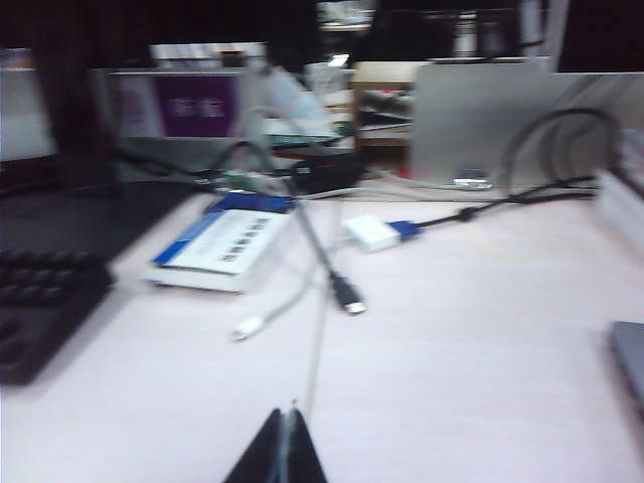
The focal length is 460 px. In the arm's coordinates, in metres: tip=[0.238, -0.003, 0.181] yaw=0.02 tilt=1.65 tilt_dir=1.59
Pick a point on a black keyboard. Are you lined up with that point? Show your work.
Black keyboard: pixel (40, 303)
Where the gripper would land if lowered straight down: below the picture
Offset right in the picture: about -0.233 m
Offset up in the picture: about 0.244 m
Picture right, in the arm's axes = (cos(yaw), sin(yaw)) = (cos(0.02), sin(0.02)) = (1.000, 0.020)
Picture up, in the arm's axes = (-sin(yaw), cos(yaw)) = (-0.020, 1.000)
Move = offset right * picture right + offset up * picture up = -0.233 * (1.000, 0.020) + 0.244 * (-0.020, 1.000) = (-0.238, 0.239) m
Target = tip + move = (0.238, -0.003) + (-0.238, 0.239) = (0.000, 0.236) m
Length of the move = sqrt((-0.238)^2 + 0.239^2) = 0.337 m
Lined up (within 0.02 m)? 0.337 >= 0.02, so no
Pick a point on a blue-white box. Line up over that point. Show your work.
Blue-white box: pixel (226, 243)
Where the gripper would land if lowered straight down: below the picture
Offset right in the picture: about -0.107 m
Offset up in the picture: about 0.356 m
Picture right, in the arm's axes = (cos(yaw), sin(yaw)) = (cos(0.02), sin(0.02)) = (1.000, 0.020)
Picture up, in the arm's axes = (-sin(yaw), cos(yaw)) = (-0.020, 1.000)
Move = offset right * picture right + offset up * picture up = -0.107 * (1.000, 0.020) + 0.356 * (-0.020, 1.000) = (-0.114, 0.354) m
Target = tip + move = (0.238, -0.003) + (-0.114, 0.354) = (0.124, 0.351) m
Length of the move = sqrt((-0.114)^2 + 0.354^2) = 0.372 m
Already lined up (within 0.02 m)? 0.372 >= 0.02, so no
